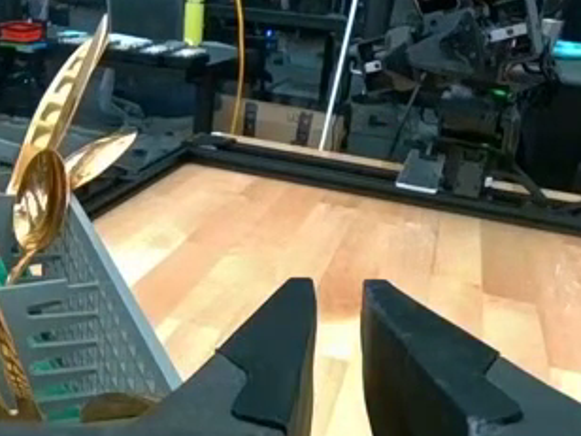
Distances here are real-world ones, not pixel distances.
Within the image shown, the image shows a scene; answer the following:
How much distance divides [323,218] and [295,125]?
9.865ft

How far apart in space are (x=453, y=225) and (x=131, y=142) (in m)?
0.46

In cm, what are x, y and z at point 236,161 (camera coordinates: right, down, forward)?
(-7.3, -7.6, 81.8)

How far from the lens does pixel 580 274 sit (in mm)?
626

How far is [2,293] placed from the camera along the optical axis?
0.811 ft

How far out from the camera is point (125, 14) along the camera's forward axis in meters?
3.19

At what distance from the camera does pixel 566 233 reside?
0.73 meters

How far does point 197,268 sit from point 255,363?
47.9 centimetres

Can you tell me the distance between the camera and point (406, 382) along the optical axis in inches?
3.06

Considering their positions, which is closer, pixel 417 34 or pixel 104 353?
pixel 104 353

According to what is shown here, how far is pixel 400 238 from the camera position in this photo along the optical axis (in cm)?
66.2

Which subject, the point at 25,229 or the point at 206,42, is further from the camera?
the point at 206,42

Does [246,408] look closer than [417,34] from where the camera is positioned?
Yes

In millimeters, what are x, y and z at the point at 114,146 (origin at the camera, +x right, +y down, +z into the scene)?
(-103, -42, 349)

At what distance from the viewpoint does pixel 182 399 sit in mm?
65

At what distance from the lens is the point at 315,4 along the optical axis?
138.46 inches

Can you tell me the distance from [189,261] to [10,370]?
0.33 m
